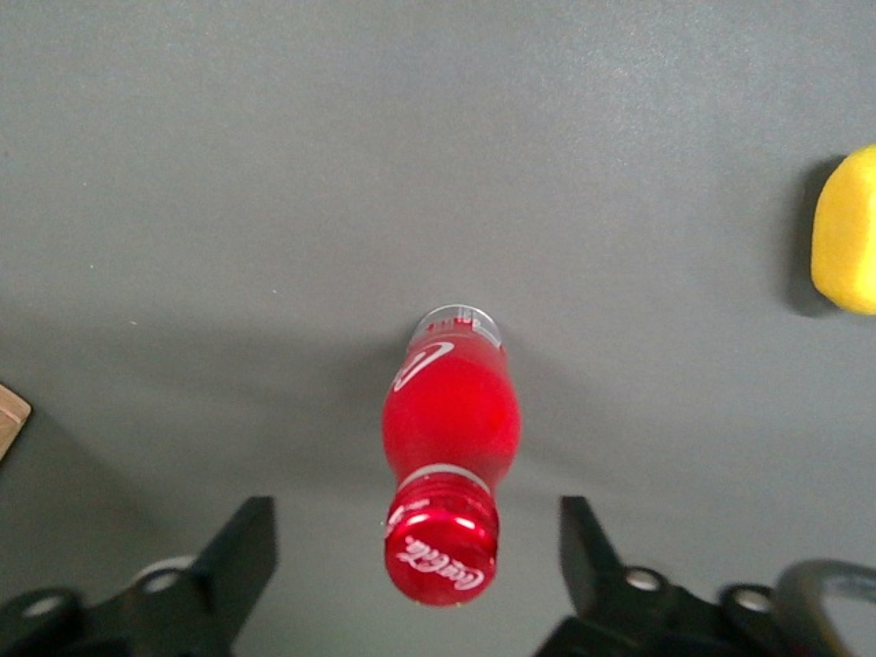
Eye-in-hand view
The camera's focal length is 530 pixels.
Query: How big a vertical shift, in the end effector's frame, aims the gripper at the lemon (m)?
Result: 0.087 m up
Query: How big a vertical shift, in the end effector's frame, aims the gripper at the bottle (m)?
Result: 0.025 m up
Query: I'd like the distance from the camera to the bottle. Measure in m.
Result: around 0.165 m
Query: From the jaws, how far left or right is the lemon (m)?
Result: 0.200 m right
